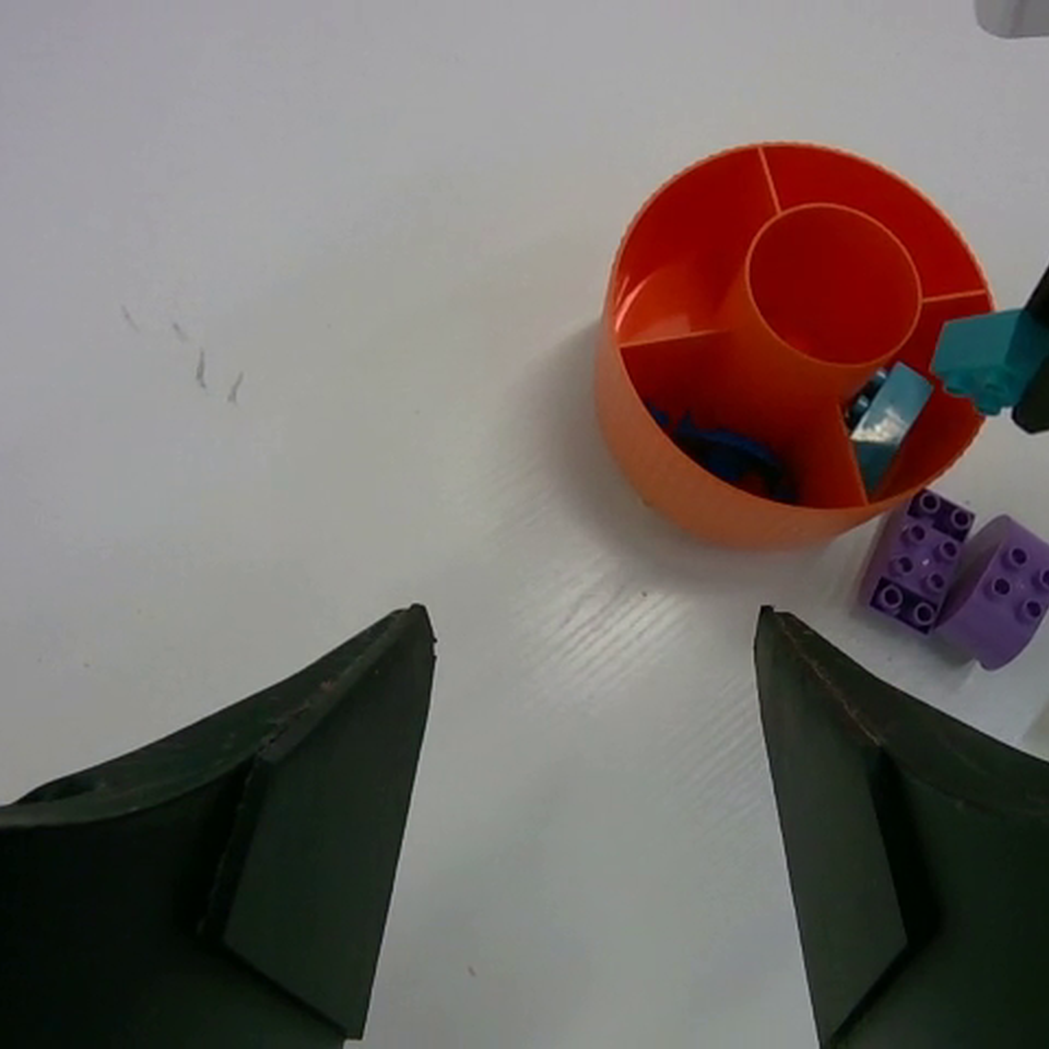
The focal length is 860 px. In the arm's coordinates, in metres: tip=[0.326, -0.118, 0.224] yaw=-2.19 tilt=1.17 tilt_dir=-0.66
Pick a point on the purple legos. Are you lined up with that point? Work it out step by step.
Purple legos: pixel (967, 580)
Going straight down, the gripper lands at: (556, 723)
Offset right in the image ≈ 0.175 m
Offset up in the image ≈ 0.059 m
Image right, in the arm's axes = (cos(yaw), sin(yaw)) = (cos(-2.19), sin(-2.19)) = (-0.580, -0.814)
Image up, in the arm's axes = (-sin(yaw), cos(yaw)) = (0.814, -0.580)
Move = offset right × image right + offset up × image up = 0.175 × (-0.580, -0.814) + 0.059 × (0.814, -0.580) = (-0.053, -0.177) m
New position = tip + move = (0.326, -0.118) + (-0.053, -0.177) = (0.273, -0.295) m
Distance to move = √((-0.053)² + (-0.177)²) = 0.185 m
Lined up (within 0.02 m)? 0.185 ≥ 0.02, so no
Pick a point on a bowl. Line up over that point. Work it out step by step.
Bowl: pixel (654, 470)
Going straight down, the gripper lands at: (556, 723)
Offset right in the image ≈ 0.034 m
Offset up in the image ≈ 0.088 m
Image right, in the arm's axes = (cos(yaw), sin(yaw)) = (cos(-2.19), sin(-2.19)) = (-0.580, -0.814)
Image up, in the arm's axes = (-sin(yaw), cos(yaw)) = (0.814, -0.580)
Move = offset right × image right + offset up × image up = 0.034 × (-0.580, -0.814) + 0.088 × (0.814, -0.580) = (0.052, -0.079) m
New position = tip + move = (0.326, -0.118) + (0.052, -0.079) = (0.378, -0.197) m
Distance to move = √(0.052² + (-0.079)²) = 0.095 m
Lined up before the move (within 0.02 m)? 0.095 ≥ 0.02, so no
